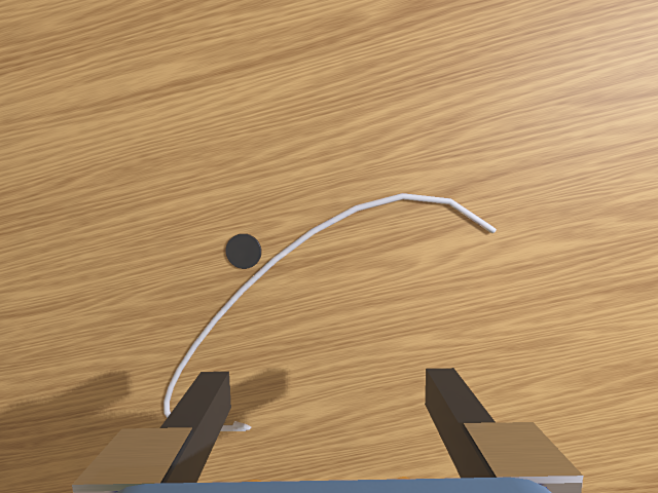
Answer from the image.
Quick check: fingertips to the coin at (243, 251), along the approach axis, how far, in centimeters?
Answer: 7.5
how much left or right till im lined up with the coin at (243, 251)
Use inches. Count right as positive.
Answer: -2.1
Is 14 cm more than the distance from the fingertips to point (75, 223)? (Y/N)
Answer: N.
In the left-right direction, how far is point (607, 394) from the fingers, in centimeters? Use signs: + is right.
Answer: +18.2
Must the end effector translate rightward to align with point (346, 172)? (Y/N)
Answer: Y.
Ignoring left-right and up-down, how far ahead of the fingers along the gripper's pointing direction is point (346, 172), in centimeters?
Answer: 7.3
